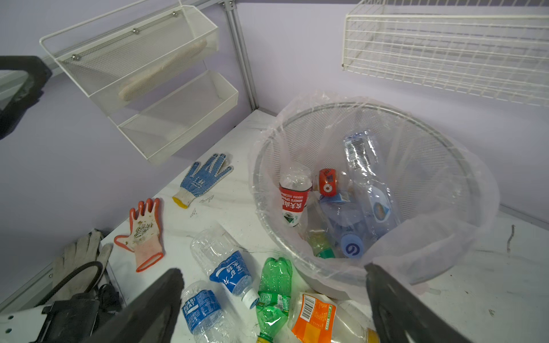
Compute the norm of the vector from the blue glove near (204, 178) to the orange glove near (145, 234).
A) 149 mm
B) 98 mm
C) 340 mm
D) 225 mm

D

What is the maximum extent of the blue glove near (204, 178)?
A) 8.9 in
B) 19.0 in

A

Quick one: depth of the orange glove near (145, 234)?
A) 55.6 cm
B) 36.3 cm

A

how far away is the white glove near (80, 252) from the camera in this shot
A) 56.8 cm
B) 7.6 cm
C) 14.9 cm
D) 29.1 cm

A

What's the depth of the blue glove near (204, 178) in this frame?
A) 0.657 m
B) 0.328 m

A

